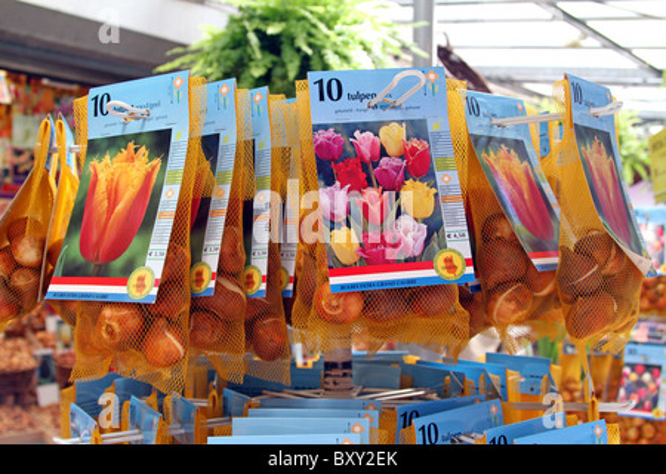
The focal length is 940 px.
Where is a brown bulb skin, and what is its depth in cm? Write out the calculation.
Pixel: (163, 344)
Edges: (163, 319), (163, 368)
Apparent size = 368 - 319 = 49 px
Physical size ≈ 4.1 cm
Distance from the camera = focal length * physical size / apparent size = 940 * 4.1 / 49 = 78.7 cm
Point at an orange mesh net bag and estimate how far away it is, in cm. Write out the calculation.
Pixel: (163, 317)
Edges: (130, 376), (181, 80)
Apparent size = sqrt((181 - 130)^2 + (376 - 80)^2) = 300 px
Physical size ≈ 25.4 cm
Distance from the camera = focal length * physical size / apparent size = 940 * 25.4 / 300 = 79.6 cm
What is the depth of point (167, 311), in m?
0.788
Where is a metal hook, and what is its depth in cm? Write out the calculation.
Pixel: (395, 83)
Edges: (367, 105), (424, 74)
Apparent size = sqrt((424 - 367)^2 + (105 - 74)^2) = 65 px
Physical size ≈ 5.6 cm
Distance from the camera = focal length * physical size / apparent size = 940 * 5.6 / 65 = 81.0 cm
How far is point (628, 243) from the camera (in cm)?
87.2
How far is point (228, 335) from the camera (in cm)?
83.9
